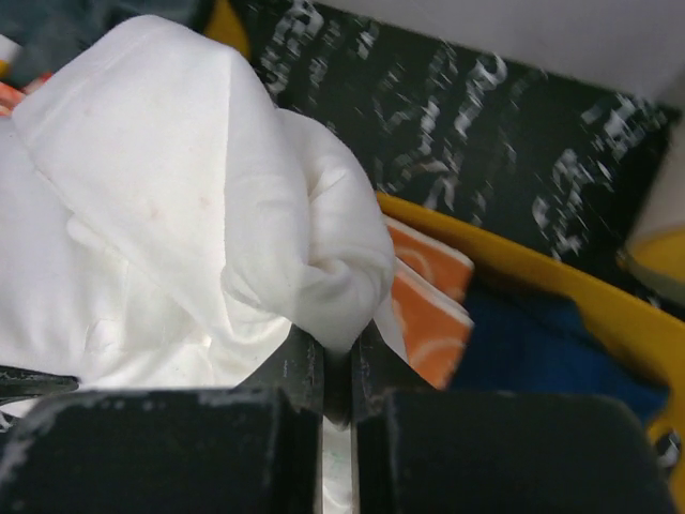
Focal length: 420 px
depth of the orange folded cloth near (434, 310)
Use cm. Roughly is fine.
28cm

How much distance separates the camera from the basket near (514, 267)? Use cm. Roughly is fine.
31cm

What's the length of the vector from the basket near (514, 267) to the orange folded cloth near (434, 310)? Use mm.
78mm

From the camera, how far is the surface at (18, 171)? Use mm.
173mm

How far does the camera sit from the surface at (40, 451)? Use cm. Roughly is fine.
3cm

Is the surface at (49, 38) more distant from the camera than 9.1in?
yes

